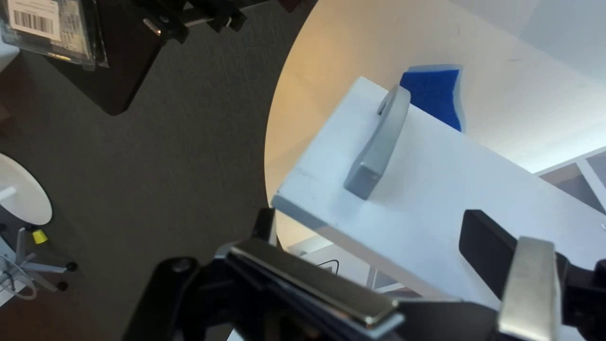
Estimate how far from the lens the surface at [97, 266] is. It's 103.1 inches away.
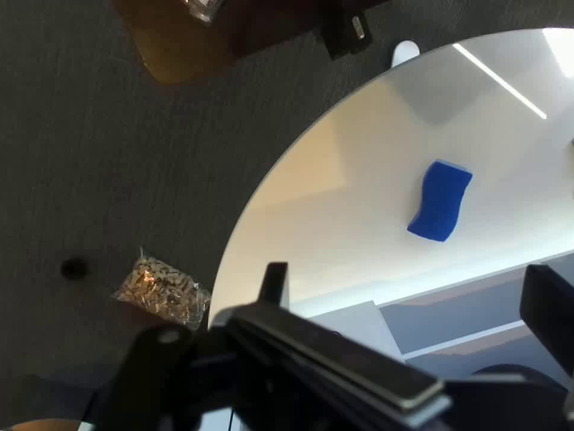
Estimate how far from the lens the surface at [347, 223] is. It's 25.5 inches away.
